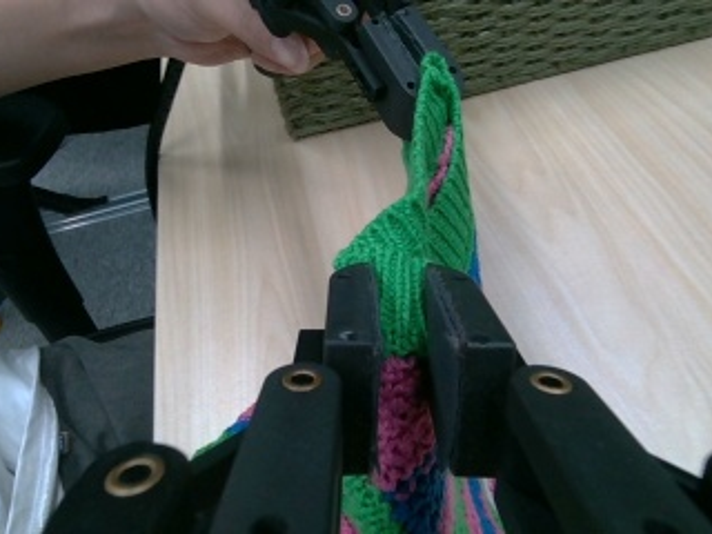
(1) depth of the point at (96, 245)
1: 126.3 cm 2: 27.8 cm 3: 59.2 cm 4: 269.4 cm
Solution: 1: 126.3 cm
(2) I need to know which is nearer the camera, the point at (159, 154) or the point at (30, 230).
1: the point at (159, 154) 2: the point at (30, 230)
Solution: 1: the point at (159, 154)
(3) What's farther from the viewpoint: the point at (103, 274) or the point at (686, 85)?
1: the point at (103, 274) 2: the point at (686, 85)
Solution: 1: the point at (103, 274)
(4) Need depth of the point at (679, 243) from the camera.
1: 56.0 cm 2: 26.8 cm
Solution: 2: 26.8 cm
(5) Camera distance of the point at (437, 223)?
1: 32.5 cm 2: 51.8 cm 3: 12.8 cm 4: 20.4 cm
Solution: 3: 12.8 cm
